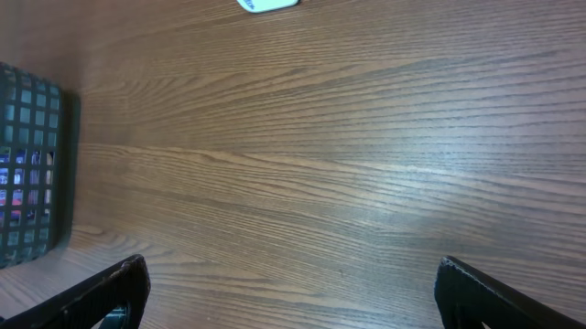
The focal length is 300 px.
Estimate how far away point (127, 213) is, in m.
0.528
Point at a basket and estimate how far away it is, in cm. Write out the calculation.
Location: (39, 109)
Endpoints: (39, 78), (39, 256)
Span in pixels = 256 − 78 = 178 px
Physical span ≈ 33.3 cm
Depth = focal length × physical span ÷ span in pixels = 300 × 33.3 ÷ 178 = 56.1 cm
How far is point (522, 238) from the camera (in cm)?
27.7
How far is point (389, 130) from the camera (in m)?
0.339
